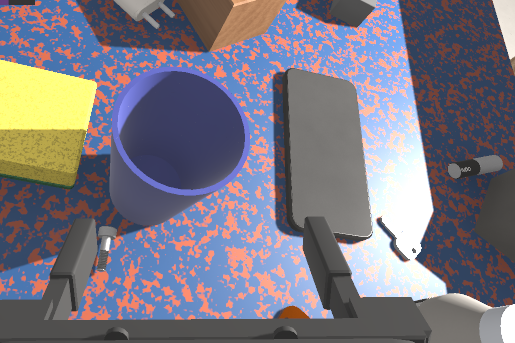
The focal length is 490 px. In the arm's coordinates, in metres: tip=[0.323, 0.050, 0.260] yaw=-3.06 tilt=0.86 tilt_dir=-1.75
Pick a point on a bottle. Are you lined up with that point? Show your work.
Bottle: at (468, 326)
Going straight down, the gripper lands at: (119, 304)
Error right in the image ≈ 0.160 m
Error up in the image ≈ -0.017 m
Image right, in the arm's axes = (cos(yaw), sin(yaw)) = (cos(-3.06), sin(-3.06)) = (-0.997, -0.082)
Image up, in the arm's axes = (-sin(yaw), cos(yaw)) = (0.082, -0.997)
Move = error right × image right + error up × image up = 0.160 × (-0.997, -0.082) + (-0.017) × (0.082, -0.997) = (-0.161, 0.004) m
Goal = tip + move = (0.323, 0.050) + (-0.161, 0.004) = (0.162, 0.054) m
Distance to move = √((-0.161)² + 0.004²) = 0.161 m
Lined up (within 0.02 m)? 0.161 ≥ 0.02, so no
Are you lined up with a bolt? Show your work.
Bolt: at (105, 245)
Going straight down, the gripper lands at: (119, 304)
Error right in the image ≈ -0.012 m
Error up in the image ≈ 0.034 m
Image right, in the arm's axes = (cos(yaw), sin(yaw)) = (cos(-3.06), sin(-3.06)) = (-0.997, -0.082)
Image up, in the arm's axes = (-sin(yaw), cos(yaw)) = (0.082, -0.997)
Move = error right × image right + error up × image up = -0.012 × (-0.997, -0.082) + 0.034 × (0.082, -0.997) = (0.015, -0.033) m
Goal = tip + move = (0.323, 0.050) + (0.015, -0.033) = (0.338, 0.017) m
Distance to move = √(0.015² + (-0.033)²) = 0.036 m
Lined up (within 0.02 m)? 0.036 ≥ 0.02, so no
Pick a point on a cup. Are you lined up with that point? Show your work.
Cup: at (173, 143)
Going straight down, the gripper lands at: (119, 304)
Error right in the image ≈ 0.025 m
Error up in the image ≈ 0.100 m
Image right, in the arm's axes = (cos(yaw), sin(yaw)) = (cos(-3.06), sin(-3.06)) = (-0.997, -0.082)
Image up, in the arm's axes = (-sin(yaw), cos(yaw)) = (0.082, -0.997)
Move = error right × image right + error up × image up = 0.025 × (-0.997, -0.082) + 0.100 × (0.082, -0.997) = (-0.017, -0.102) m
Goal = tip + move = (0.323, 0.050) + (-0.017, -0.102) = (0.306, -0.052) m
Distance to move = √((-0.017)² + (-0.102)²) = 0.103 m
Lined up (within 0.02 m)? 0.103 ≥ 0.02, so no
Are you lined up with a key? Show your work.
Key: at (402, 240)
Going straight down, the gripper lands at: (119, 304)
Error right in the image ≈ 0.213 m
Error up in the image ≈ 0.054 m
Image right, in the arm's axes = (cos(yaw), sin(yaw)) = (cos(-3.06), sin(-3.06)) = (-0.997, -0.082)
Image up, in the arm's axes = (-sin(yaw), cos(yaw)) = (0.082, -0.997)
Move = error right × image right + error up × image up = 0.213 × (-0.997, -0.082) + 0.054 × (0.082, -0.997) = (-0.208, -0.071) m
Goal = tip + move = (0.323, 0.050) + (-0.208, -0.071) = (0.115, -0.021) m
Distance to move = √((-0.208)² + (-0.071)²) = 0.220 m
Lined up (within 0.02 m)? 0.220 ≥ 0.02, so no
